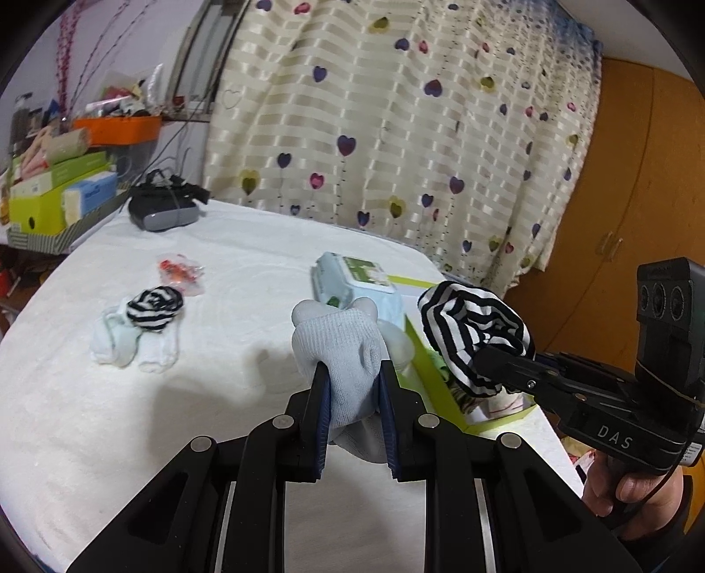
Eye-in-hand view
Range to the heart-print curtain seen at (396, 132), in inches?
It's roughly 27.0in from the lens.

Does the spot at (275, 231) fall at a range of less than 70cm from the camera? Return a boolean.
true

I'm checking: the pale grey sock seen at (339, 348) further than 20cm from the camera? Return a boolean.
false

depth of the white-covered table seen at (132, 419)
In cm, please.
Looks like 15.5cm.

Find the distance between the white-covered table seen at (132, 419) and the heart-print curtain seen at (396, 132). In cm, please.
That's roughly 85.4cm.

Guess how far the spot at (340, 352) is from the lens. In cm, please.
Its depth is about 11.4cm.

